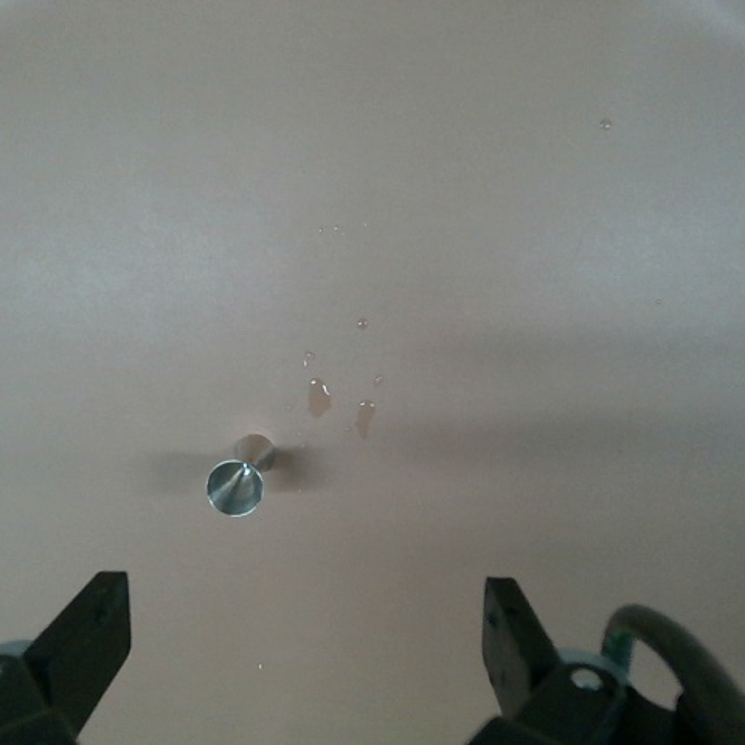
| the metal jigger at pixel <238, 481> separation from fingertips | 35.4cm |
